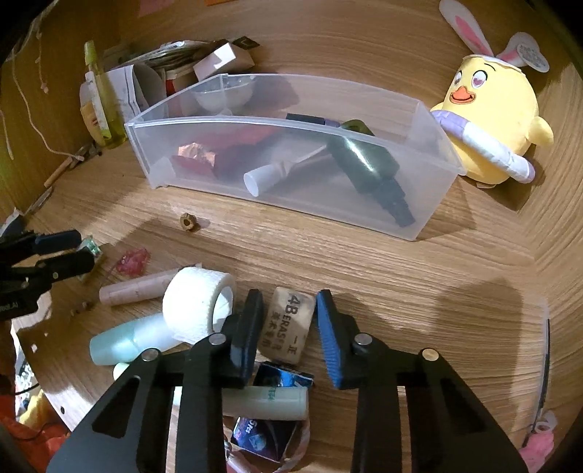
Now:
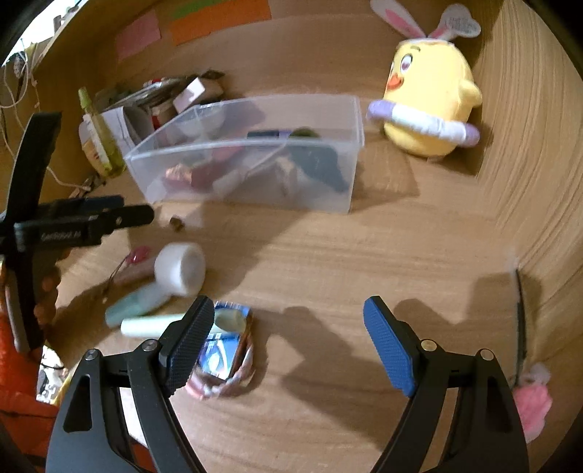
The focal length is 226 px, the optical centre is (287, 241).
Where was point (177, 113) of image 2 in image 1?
[197, 80]
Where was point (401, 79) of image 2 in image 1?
[472, 95]
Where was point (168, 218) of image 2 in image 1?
[178, 213]
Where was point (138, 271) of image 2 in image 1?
[135, 290]
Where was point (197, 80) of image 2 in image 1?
[227, 45]
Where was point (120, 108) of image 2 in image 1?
[130, 67]
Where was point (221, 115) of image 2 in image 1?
[249, 90]
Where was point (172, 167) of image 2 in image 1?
[186, 144]
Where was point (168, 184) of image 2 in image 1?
[180, 165]
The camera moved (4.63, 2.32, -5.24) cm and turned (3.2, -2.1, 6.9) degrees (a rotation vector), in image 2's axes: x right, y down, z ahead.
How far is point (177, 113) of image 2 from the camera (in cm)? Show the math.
Same point in image 1: (197, 80)
Lens distortion: too large to triangulate
Depth by eye: about 35.1 cm
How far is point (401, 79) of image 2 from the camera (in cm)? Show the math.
Same point in image 1: (472, 95)
Lens distortion: too large to triangulate
Depth by eye: about 19.6 cm
